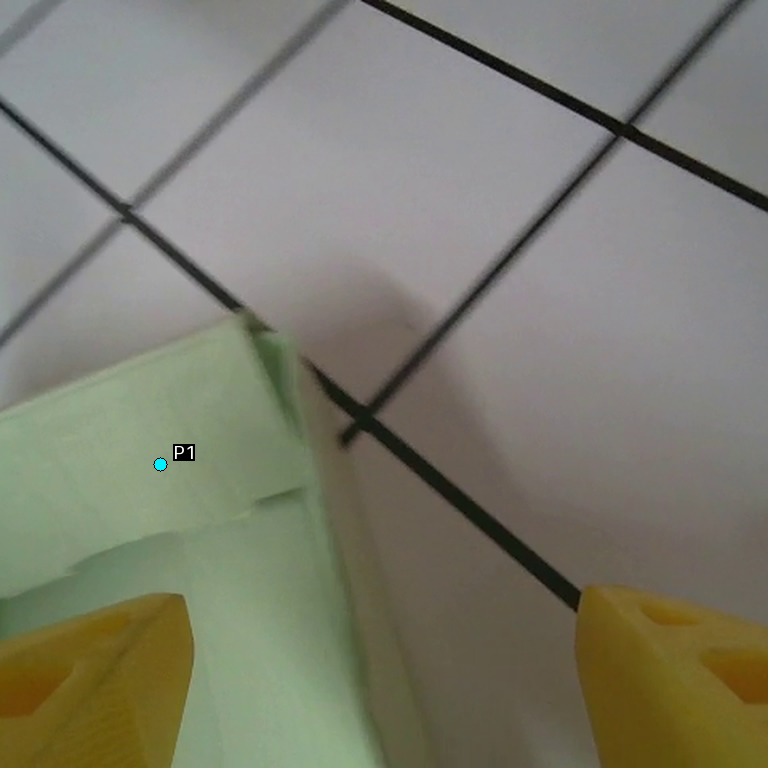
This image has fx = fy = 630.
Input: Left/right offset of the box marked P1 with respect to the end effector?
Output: About 4.5cm to the left.
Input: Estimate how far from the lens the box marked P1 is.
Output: The box marked P1 sits about 13.1cm away.
